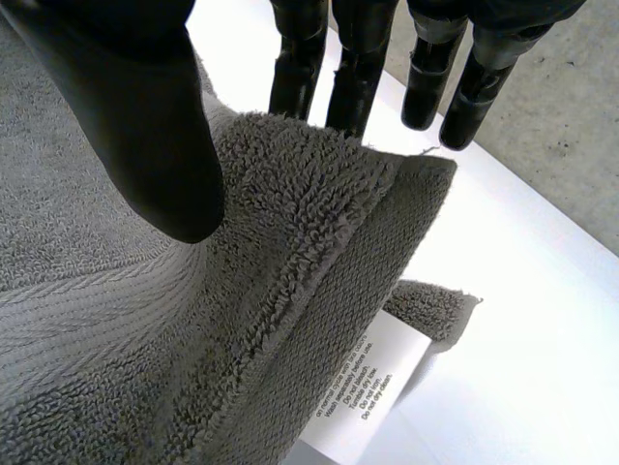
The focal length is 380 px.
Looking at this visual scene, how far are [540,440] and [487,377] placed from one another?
67 millimetres

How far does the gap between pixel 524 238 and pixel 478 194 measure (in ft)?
0.275

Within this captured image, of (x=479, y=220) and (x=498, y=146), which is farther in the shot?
(x=498, y=146)

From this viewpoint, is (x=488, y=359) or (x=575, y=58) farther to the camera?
(x=575, y=58)

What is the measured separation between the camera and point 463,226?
0.475 meters

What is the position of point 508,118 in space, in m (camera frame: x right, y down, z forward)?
(0.334, -0.183, 0.625)

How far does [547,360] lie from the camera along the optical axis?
15.48 inches

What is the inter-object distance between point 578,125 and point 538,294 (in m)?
0.292

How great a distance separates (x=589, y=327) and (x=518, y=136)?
32.7 cm

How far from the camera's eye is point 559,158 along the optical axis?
0.587 meters

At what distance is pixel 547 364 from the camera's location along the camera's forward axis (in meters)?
0.391

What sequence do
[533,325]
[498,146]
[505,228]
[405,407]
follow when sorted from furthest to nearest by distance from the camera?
1. [498,146]
2. [505,228]
3. [533,325]
4. [405,407]

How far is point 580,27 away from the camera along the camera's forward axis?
538 mm

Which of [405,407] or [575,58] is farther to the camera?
[575,58]

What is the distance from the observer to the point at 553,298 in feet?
1.450

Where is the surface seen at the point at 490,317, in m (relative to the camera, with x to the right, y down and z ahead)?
(0.200, 0.095, 0.410)

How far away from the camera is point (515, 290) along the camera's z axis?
436 millimetres

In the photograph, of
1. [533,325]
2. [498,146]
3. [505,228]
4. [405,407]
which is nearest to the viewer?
[405,407]

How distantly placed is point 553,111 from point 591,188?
12.9 cm

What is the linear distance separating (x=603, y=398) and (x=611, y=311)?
121mm

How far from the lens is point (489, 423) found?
350 mm

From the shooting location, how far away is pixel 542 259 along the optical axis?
48.2cm

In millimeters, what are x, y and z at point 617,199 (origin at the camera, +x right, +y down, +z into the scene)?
(452, -44, 547)
